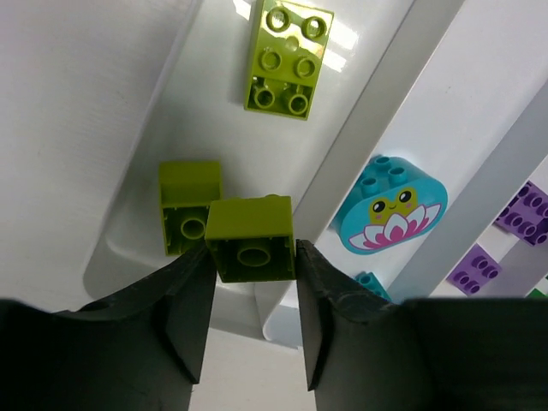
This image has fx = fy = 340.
Against the green lego at pixel (289, 30), in depth from the camera, the purple brick at pixel (476, 269) is farther.
compared to the purple brick at pixel (476, 269), the green lego at pixel (289, 30) is more to the left in this shot.
The vertical direction in the picture that takes the purple brick at pixel (476, 269) to the green lego at pixel (289, 30) is up.
